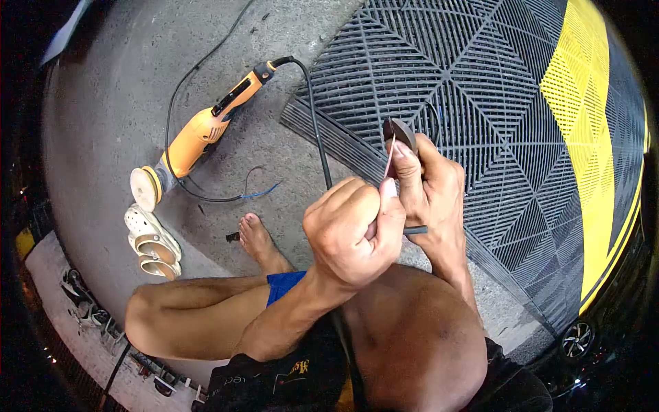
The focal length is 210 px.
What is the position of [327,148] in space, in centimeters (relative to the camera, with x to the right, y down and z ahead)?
(-1.4, -9.6, 38.5)

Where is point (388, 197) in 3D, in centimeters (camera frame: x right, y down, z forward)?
(3.7, -0.2, 14.2)

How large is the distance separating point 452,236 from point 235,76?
454 millimetres

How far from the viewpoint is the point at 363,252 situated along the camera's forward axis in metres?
0.14

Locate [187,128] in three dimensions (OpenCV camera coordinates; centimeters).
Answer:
(-27.6, -13.5, 31.1)

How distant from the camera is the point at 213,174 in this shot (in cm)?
43.5

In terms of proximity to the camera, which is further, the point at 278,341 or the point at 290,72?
the point at 290,72

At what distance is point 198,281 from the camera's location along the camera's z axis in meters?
0.30

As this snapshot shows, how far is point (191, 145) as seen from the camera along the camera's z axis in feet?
1.06

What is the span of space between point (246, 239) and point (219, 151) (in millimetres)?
217

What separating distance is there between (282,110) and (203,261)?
520 millimetres

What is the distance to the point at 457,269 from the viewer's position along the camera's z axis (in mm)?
183

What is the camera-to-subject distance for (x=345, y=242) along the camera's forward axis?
5.22 inches

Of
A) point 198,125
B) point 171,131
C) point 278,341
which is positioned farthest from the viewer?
point 171,131

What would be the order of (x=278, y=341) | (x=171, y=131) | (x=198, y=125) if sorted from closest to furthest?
(x=278, y=341) < (x=198, y=125) < (x=171, y=131)

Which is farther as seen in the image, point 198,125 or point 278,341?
point 198,125

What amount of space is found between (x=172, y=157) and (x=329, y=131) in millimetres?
328

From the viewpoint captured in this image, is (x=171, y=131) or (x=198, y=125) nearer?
(x=198, y=125)

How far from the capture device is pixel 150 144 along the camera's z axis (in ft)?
1.35

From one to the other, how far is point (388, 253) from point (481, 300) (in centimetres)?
74.4

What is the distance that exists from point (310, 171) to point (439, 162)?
288 mm

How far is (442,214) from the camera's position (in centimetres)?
16.3

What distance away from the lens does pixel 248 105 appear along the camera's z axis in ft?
1.19
